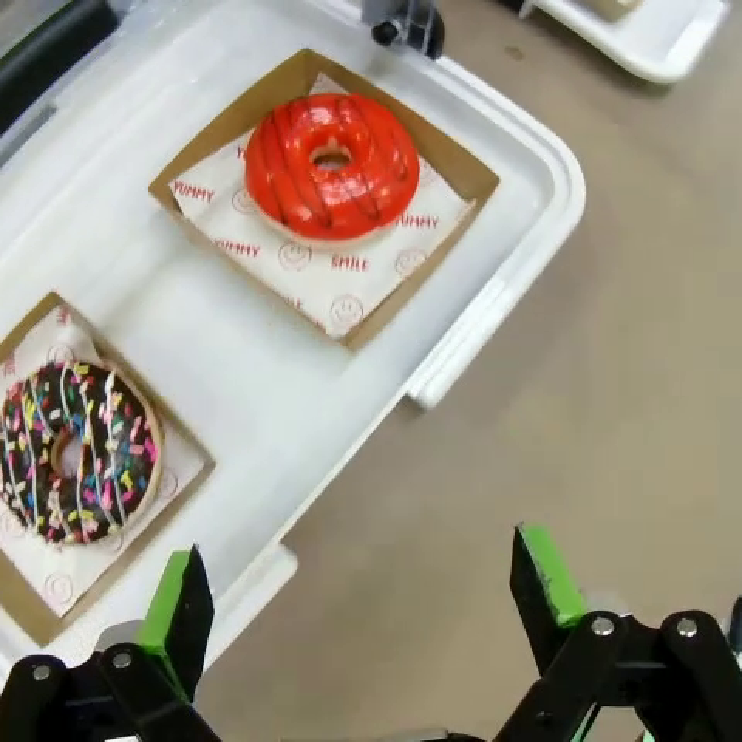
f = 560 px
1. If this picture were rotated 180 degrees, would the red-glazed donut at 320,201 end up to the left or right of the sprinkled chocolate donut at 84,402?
left
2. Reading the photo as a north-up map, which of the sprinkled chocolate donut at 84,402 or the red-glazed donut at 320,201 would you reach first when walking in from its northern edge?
the red-glazed donut
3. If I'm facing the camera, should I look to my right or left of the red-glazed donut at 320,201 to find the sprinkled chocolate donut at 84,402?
right
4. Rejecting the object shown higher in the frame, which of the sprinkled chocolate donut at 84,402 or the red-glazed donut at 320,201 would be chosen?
the sprinkled chocolate donut
